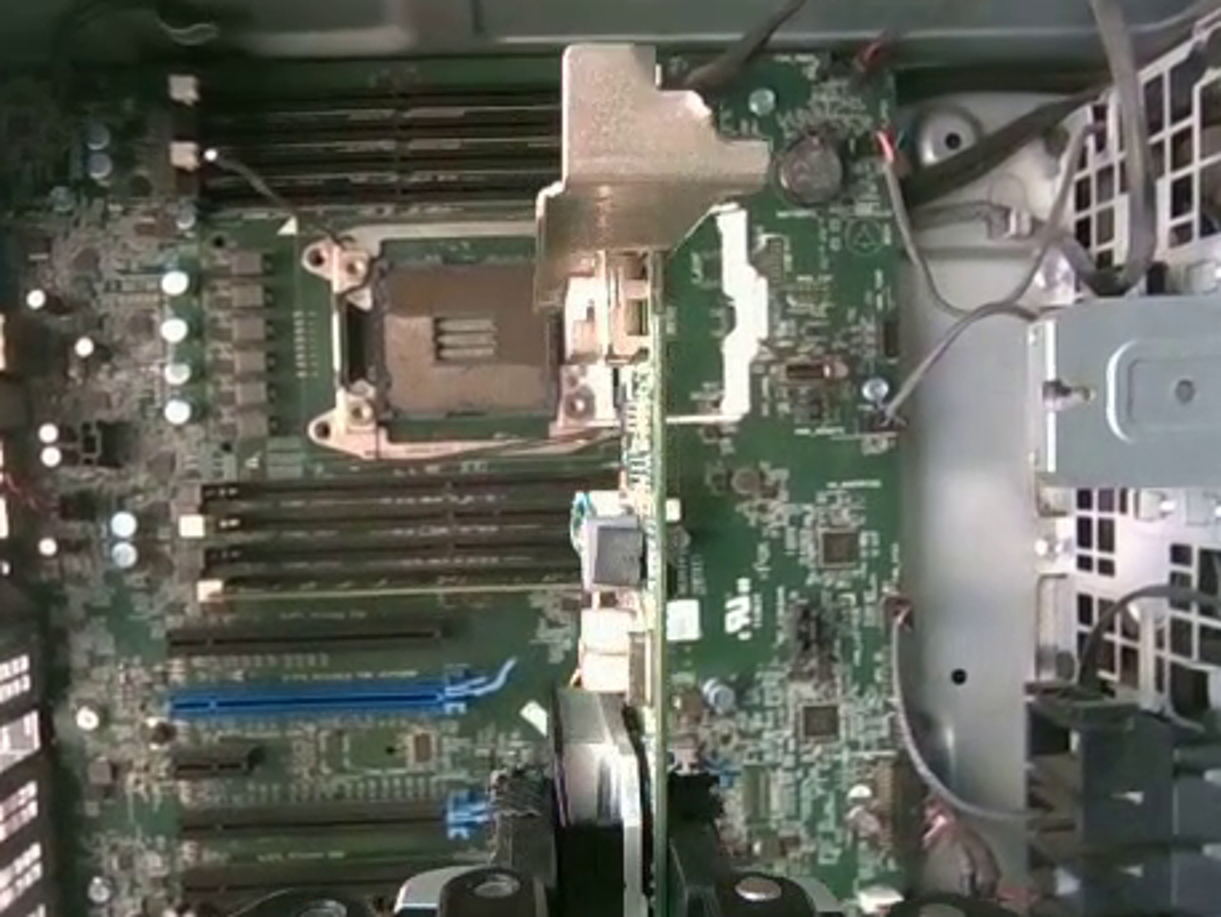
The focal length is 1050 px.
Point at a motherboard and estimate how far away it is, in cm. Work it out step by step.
Position in the image: (355, 494)
Edges: (39, 527), (896, 474)
Span in pixels = √((896 − 39)² + (527 − 474)²) = 859 px
True span ≈ 28.3 cm
Distance from the camera = focal length × true span / span in pixels = 1050 × 28.3 / 859 = 34.6 cm
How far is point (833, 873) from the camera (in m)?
0.356
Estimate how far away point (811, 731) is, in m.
0.353
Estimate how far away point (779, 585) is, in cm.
35.1
